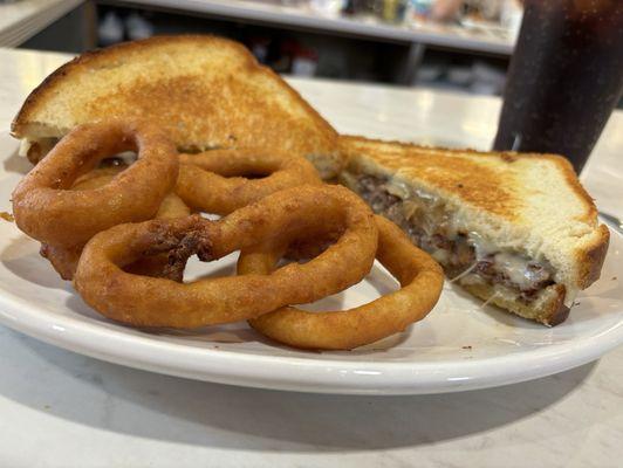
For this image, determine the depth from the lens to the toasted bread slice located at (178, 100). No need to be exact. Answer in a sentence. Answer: The toasted bread slice located at (178, 100) is at a depth of 0.38 meters.
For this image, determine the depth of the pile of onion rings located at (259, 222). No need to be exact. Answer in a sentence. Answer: The pile of onion rings located at (259, 222) is at a depth of 0.28 meters.
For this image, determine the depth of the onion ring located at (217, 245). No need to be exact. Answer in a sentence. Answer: The onion ring located at (217, 245) is at a depth of 0.27 meters.
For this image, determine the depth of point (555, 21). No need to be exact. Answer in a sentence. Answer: Point (555, 21) is at a depth of 0.43 meters.
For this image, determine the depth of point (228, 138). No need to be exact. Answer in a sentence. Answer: Point (228, 138) is at a depth of 0.38 meters.
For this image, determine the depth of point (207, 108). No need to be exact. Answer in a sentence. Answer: Point (207, 108) is at a depth of 0.39 meters.
